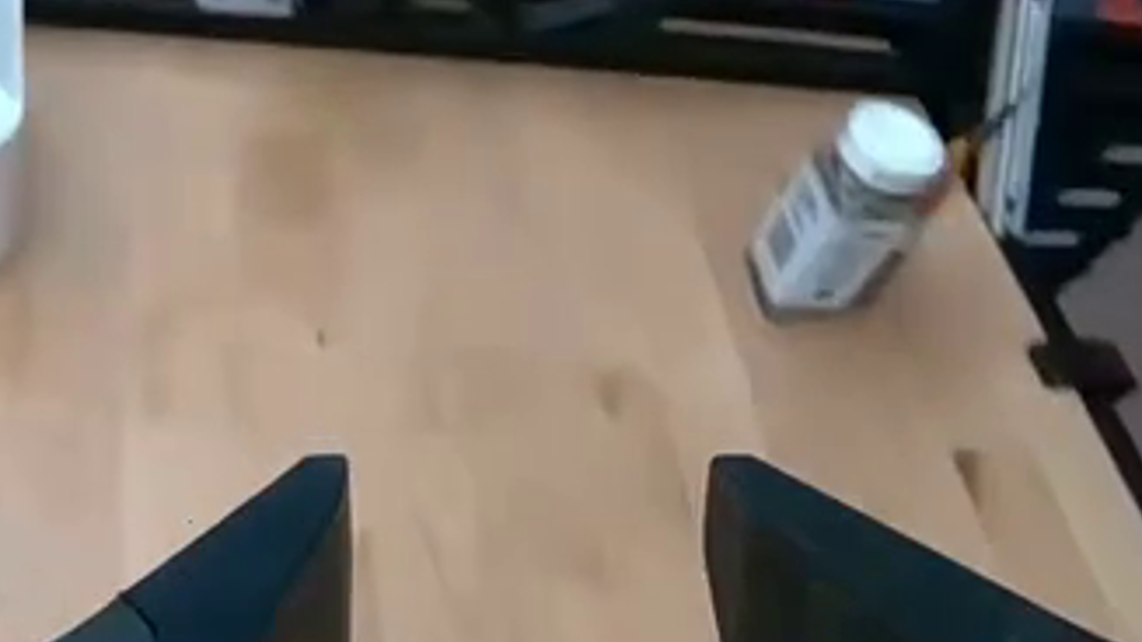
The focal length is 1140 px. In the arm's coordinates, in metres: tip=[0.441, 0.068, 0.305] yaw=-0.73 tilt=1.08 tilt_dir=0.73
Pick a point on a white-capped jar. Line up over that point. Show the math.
White-capped jar: at (839, 228)
Spot straight below the gripper: below the image
Offset right in the image ~ 0.222 m
Offset up in the image ~ 0.309 m
Image right, in the arm's axes = (cos(yaw), sin(yaw)) = (cos(-0.73), sin(-0.73)) = (0.745, -0.667)
Image up, in the arm's axes = (-sin(yaw), cos(yaw)) = (0.667, 0.745)
Move = offset right * image right + offset up * image up = 0.222 * (0.745, -0.667) + 0.309 * (0.667, 0.745) = (0.371, 0.082) m
Target = tip + move = (0.441, 0.068) + (0.371, 0.082) = (0.812, 0.150) m
Length of the move = sqrt(0.371**2 + 0.082**2) = 0.380 m
Already lined up (within 0.02 m)? 0.380 >= 0.02, so no
